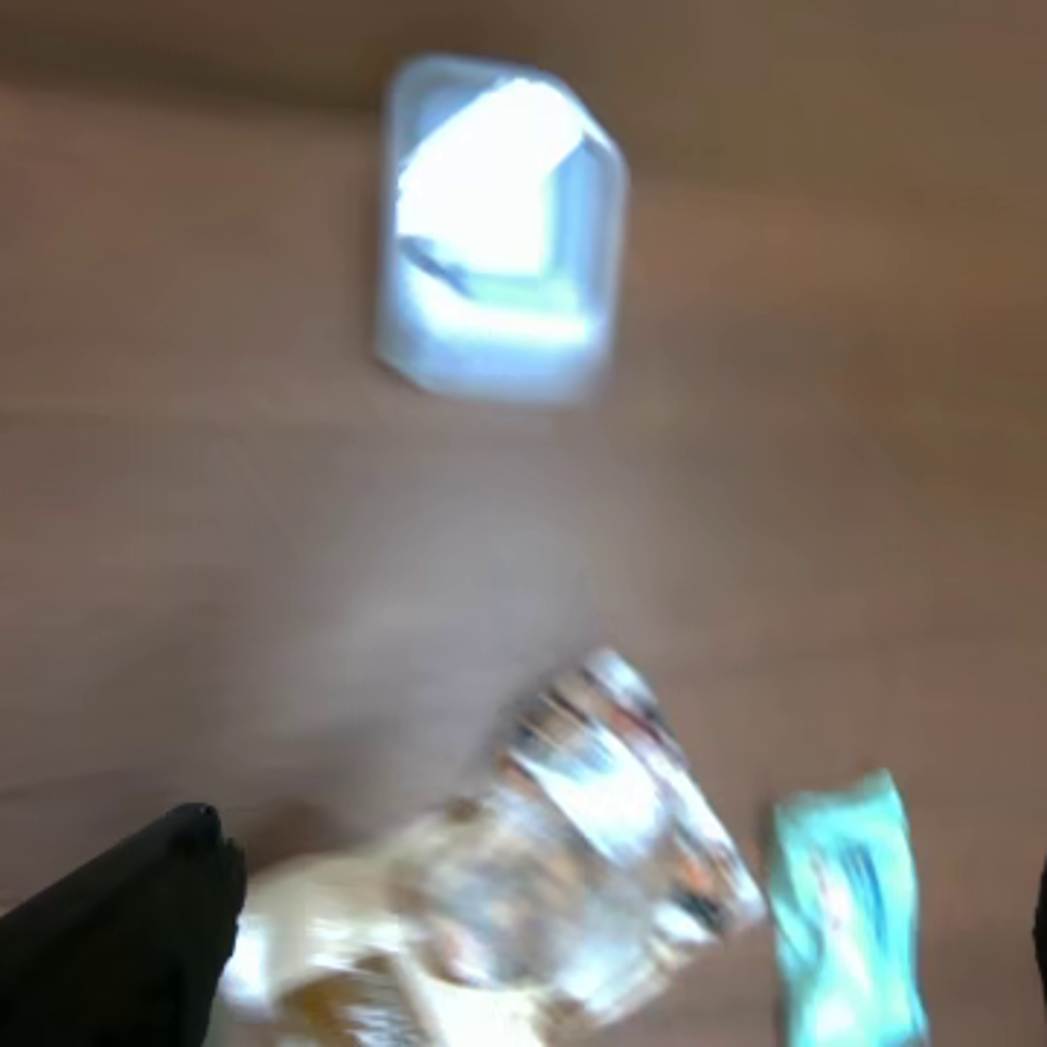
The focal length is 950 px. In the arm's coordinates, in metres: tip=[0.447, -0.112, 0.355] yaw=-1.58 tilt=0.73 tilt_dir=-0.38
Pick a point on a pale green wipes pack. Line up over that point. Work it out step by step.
Pale green wipes pack: pixel (847, 885)
Where the gripper would land: (340, 757)
Error right in the picture ≈ 0.246 m
Error up in the picture ≈ -0.061 m
Picture right, in the arm's axes = (cos(yaw), sin(yaw)) = (cos(-1.58), sin(-1.58)) = (-0.009, -1.000)
Picture up, in the arm's axes = (-sin(yaw), cos(yaw)) = (1.000, -0.009)
Move = error right × picture right + error up × picture up = 0.246 × (-0.009, -1.000) + (-0.061) × (1.000, -0.009) = (-0.063, -0.245) m
New position = tip + move = (0.447, -0.112) + (-0.063, -0.245) = (0.384, -0.357) m
Distance to move = √((-0.063)² + (-0.245)²) = 0.253 m
Already lined up (within 0.02 m)? 0.253 ≥ 0.02, so no
